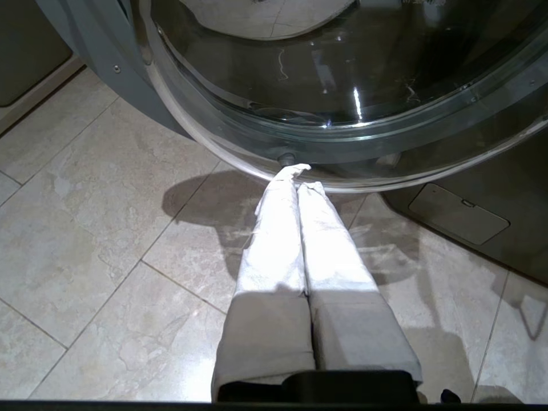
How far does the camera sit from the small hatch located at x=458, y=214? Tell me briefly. Roughly 73 cm.
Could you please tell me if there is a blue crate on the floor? No, there isn't.
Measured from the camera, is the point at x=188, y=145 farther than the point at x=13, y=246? yes
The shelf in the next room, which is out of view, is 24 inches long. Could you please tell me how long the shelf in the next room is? The shelf in the next room is 24 inches long.
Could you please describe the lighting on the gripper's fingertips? Very bright and overexposed.
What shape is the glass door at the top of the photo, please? The glass door is round.
